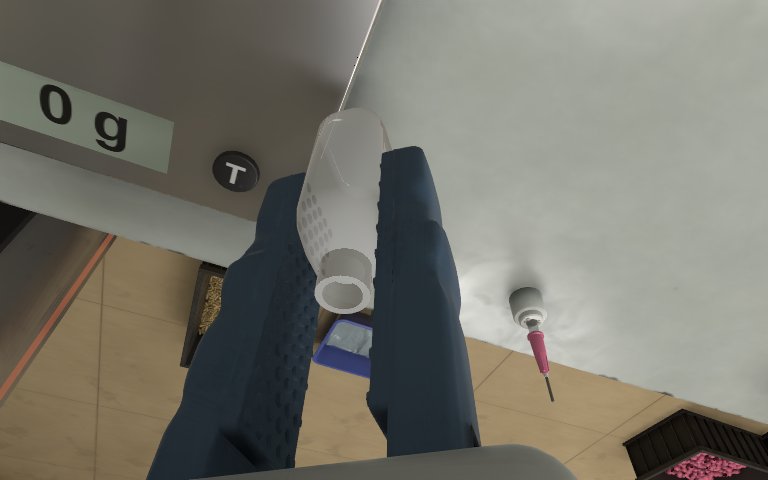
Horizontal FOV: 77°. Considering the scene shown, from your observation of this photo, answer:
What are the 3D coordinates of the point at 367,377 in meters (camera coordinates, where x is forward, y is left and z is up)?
(1.504, 0.051, -0.427)

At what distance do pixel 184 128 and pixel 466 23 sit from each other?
0.353 ft

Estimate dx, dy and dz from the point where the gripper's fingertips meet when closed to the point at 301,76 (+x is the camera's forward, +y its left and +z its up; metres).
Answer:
(0.027, 0.029, 0.040)

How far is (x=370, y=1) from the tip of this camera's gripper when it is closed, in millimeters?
59

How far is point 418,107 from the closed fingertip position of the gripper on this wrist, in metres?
0.065

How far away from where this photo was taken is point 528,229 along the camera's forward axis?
0.227 m

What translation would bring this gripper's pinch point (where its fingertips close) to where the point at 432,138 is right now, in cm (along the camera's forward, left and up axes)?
(6.1, -1.8, 2.6)

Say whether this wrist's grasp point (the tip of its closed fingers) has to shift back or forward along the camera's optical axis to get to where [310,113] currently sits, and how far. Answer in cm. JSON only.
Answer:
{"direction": "forward", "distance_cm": 3.6}

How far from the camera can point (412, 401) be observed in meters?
0.070

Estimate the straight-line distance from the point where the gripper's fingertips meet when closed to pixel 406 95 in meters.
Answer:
0.064

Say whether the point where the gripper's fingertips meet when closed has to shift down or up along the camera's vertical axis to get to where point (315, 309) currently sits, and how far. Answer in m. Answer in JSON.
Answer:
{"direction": "down", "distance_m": 0.032}

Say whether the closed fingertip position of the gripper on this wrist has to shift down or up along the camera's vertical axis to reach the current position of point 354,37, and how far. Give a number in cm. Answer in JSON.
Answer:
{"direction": "up", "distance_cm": 4.9}

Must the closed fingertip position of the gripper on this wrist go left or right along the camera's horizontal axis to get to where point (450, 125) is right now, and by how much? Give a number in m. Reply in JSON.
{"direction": "right", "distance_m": 0.025}

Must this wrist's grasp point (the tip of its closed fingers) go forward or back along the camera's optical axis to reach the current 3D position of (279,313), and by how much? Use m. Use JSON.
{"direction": "back", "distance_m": 0.036}

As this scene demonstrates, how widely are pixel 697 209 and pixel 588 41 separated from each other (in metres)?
0.100

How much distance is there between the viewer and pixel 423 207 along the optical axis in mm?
107

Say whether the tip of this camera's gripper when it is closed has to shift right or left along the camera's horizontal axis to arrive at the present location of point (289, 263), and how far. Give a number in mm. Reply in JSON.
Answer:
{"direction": "left", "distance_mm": 23}

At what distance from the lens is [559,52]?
0.570 feet

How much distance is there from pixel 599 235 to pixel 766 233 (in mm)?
77

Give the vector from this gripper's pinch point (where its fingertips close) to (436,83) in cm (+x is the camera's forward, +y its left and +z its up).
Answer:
(4.6, -1.8, 4.4)
